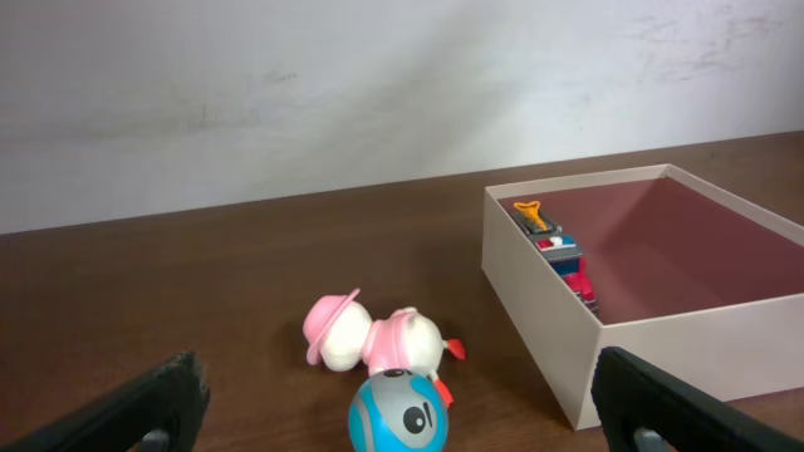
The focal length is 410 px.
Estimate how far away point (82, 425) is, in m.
0.062
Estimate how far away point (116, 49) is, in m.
0.494
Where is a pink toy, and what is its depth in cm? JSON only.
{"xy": [397, 343], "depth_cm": 28.4}
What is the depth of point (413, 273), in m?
0.428
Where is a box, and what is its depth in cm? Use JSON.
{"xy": [694, 255], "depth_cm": 37.3}
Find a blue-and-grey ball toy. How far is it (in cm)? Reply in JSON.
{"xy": [397, 409], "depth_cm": 21.9}
